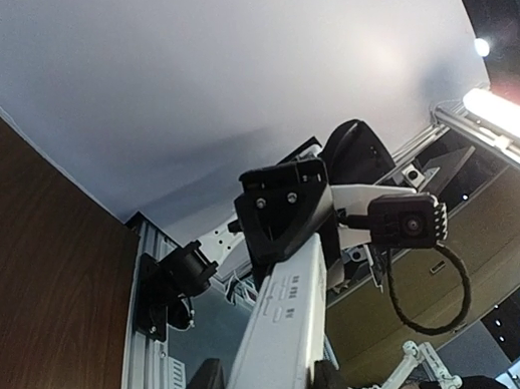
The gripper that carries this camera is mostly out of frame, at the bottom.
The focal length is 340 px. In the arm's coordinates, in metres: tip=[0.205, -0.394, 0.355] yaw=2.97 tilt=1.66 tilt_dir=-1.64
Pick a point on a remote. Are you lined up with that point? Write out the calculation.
Remote: pixel (280, 350)
Going straight down, the gripper lands at: (267, 374)
Error right in the picture ≈ -0.001 m
Error up in the picture ≈ 0.007 m
Picture right, in the arm's axes = (cos(yaw), sin(yaw)) = (cos(2.97), sin(2.97)) = (-0.985, 0.171)
Picture up, in the arm's axes = (-sin(yaw), cos(yaw)) = (-0.171, -0.985)
Move = error right · picture right + error up · picture up = -0.001 · (-0.985, 0.171) + 0.007 · (-0.171, -0.985) = (0.000, -0.007) m
Goal = tip + move = (0.205, -0.394) + (0.000, -0.007) = (0.205, -0.401) m
Distance to move = √(0.000² + (-0.007)²) = 0.007 m
Lined up (within 0.02 m)? 0.007 < 0.02, so yes
